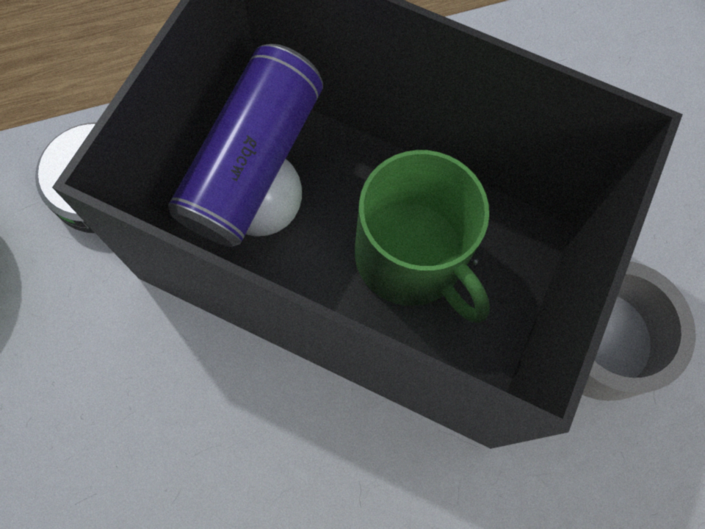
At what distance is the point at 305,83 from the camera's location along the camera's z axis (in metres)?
0.445

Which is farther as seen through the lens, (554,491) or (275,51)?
(554,491)

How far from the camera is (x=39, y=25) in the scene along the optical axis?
165.7 cm

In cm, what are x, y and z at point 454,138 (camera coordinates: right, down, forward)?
(7.8, -9.7, 50.9)

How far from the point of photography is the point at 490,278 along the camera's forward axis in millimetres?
526

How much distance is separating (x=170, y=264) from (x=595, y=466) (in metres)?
0.336

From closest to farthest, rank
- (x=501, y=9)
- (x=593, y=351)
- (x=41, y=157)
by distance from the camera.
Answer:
(x=593, y=351) → (x=41, y=157) → (x=501, y=9)

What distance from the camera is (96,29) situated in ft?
5.443

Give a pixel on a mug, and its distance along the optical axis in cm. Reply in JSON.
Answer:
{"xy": [422, 231], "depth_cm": 52.9}

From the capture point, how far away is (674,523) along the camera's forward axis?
47.6cm

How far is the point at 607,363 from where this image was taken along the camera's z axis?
20.11 inches

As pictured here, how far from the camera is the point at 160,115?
429 mm

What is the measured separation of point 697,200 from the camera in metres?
0.557

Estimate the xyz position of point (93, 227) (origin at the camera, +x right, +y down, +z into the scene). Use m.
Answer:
(-0.161, -0.023, 0.410)

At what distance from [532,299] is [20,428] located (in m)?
0.398

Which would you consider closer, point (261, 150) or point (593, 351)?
point (593, 351)

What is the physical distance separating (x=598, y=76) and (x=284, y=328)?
0.376 m

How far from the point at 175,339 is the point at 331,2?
0.270 metres
